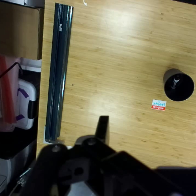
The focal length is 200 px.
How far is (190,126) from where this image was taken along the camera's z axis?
0.734m

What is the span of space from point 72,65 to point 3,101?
21.80 inches

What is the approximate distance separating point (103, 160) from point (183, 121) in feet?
2.368

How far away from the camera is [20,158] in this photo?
4.218ft

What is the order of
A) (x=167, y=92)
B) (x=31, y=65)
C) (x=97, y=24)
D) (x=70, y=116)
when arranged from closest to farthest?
(x=167, y=92), (x=97, y=24), (x=70, y=116), (x=31, y=65)

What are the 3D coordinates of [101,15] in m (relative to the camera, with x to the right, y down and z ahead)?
(0.013, -0.275, 0.670)

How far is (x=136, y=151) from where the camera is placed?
0.824m

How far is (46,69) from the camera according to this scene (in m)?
0.768

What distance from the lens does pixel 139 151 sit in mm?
821

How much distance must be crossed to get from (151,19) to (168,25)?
5.7 centimetres

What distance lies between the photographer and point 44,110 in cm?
81.9

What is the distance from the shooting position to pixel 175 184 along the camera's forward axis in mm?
77

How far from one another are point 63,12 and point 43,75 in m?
0.241

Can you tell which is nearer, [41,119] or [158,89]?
[158,89]

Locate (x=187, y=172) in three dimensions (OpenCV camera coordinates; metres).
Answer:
(0.042, 0.035, 0.088)

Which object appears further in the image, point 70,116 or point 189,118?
point 70,116

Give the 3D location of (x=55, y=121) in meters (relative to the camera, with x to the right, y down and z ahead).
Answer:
(-0.162, 0.094, 0.816)

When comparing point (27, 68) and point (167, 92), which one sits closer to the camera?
point (167, 92)

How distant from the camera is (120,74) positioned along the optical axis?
0.726m

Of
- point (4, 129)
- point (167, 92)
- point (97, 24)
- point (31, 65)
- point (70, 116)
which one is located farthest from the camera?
point (4, 129)

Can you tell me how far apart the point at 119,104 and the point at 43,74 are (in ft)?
0.993

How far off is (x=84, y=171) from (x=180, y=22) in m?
0.643

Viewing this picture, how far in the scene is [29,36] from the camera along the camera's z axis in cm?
89.5
